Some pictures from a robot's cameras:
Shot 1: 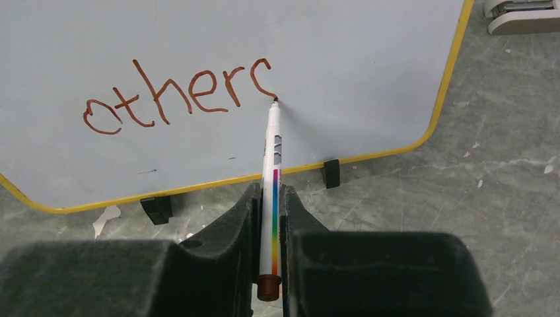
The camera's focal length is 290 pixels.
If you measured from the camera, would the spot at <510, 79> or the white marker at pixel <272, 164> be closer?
The white marker at pixel <272, 164>
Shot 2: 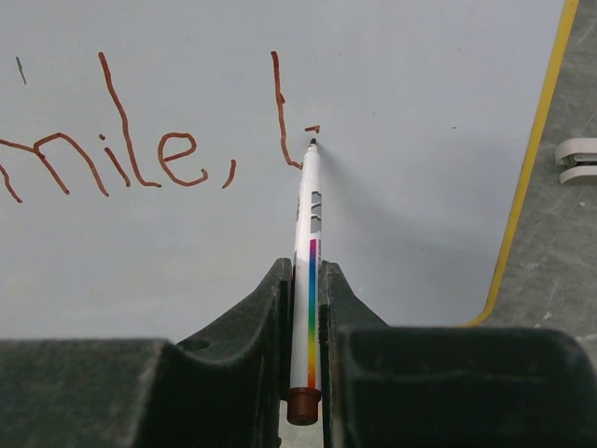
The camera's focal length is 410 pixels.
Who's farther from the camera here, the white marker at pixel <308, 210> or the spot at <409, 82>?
The spot at <409, 82>
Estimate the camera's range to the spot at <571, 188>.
Roughly 37.1 centimetres
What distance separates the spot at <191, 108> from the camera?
Roughly 19.2 centimetres
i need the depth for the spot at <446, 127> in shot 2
Roughly 20.5 centimetres
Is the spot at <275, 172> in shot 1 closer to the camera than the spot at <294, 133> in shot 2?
Yes
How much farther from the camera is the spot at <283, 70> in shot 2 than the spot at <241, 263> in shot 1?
10.6 centimetres
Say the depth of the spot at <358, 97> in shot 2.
Roughly 19.3 centimetres
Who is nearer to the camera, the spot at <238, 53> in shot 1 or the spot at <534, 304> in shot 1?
The spot at <238, 53> in shot 1
